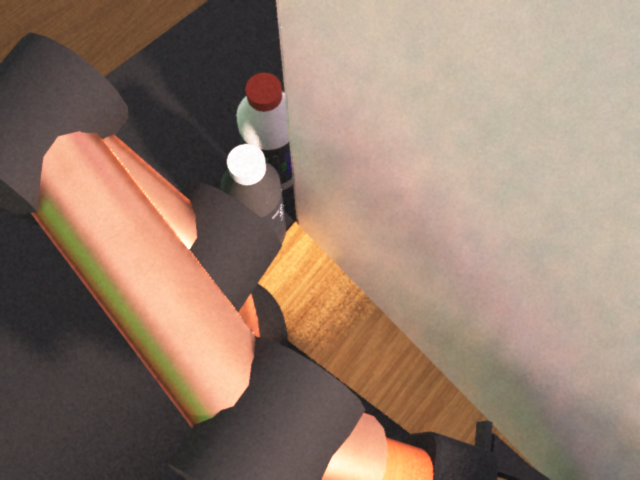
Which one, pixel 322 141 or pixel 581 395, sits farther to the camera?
pixel 322 141

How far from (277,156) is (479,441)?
316 mm

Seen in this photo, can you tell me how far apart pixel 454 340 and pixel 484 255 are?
0.185 meters

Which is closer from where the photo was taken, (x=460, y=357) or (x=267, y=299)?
(x=460, y=357)

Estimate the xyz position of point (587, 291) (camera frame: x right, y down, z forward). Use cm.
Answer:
(14.4, 2.8, 53.4)

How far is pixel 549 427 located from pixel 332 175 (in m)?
0.251

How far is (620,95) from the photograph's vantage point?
391 mm

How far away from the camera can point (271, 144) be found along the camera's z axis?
0.861 metres

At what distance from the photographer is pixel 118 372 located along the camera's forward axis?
889 mm

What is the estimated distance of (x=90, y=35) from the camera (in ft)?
6.928

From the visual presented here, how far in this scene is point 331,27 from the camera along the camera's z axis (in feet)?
1.864

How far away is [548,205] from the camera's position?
0.503m

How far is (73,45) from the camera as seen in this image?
210.3 centimetres

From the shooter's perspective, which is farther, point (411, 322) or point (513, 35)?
point (411, 322)

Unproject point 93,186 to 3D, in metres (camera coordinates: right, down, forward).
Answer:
(-0.138, -0.033, 0.604)

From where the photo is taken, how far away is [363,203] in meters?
0.737

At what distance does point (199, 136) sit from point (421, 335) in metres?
0.303

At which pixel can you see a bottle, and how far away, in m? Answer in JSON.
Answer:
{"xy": [267, 123], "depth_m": 0.842}
